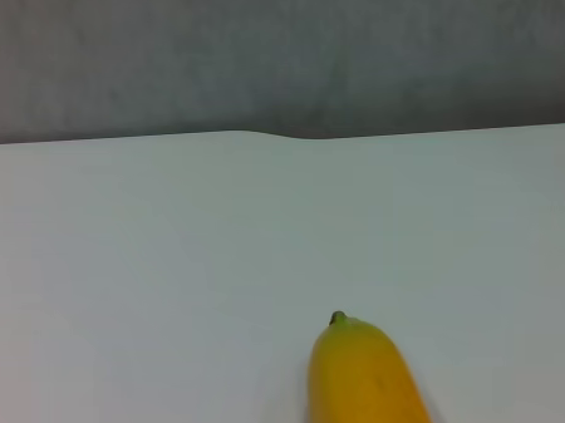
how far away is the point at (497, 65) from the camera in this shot 51.1 cm.
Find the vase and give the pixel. Vase not found.
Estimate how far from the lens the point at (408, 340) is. 32.8 cm.
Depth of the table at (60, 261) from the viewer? 36.8 cm.
